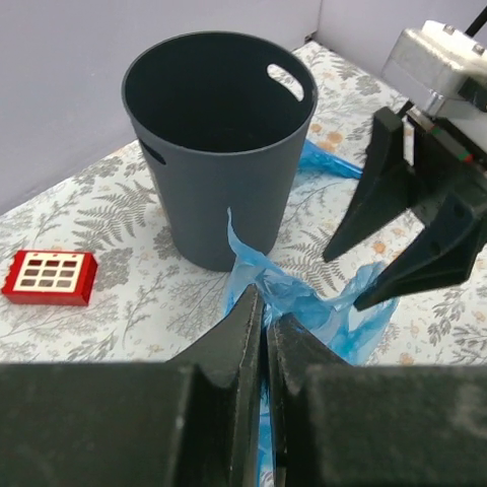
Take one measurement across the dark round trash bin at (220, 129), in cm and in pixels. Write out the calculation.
True size ≈ 27.2 cm
Edge pixels: (197, 32), (273, 243)
Size in pixels = √((273 − 197)² + (243 − 32)²) = 224 px
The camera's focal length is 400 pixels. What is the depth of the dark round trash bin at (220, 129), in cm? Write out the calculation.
Depth = focal length × true size / size in pixels = 400 × 27.2 / 224 = 48.6 cm
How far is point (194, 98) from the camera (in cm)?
49.1
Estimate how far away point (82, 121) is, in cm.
60.0
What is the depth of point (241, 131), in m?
0.540
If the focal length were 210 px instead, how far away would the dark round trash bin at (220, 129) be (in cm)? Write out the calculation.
Depth = focal length × true size / size in pixels = 210 × 27.2 / 224 = 25.5 cm
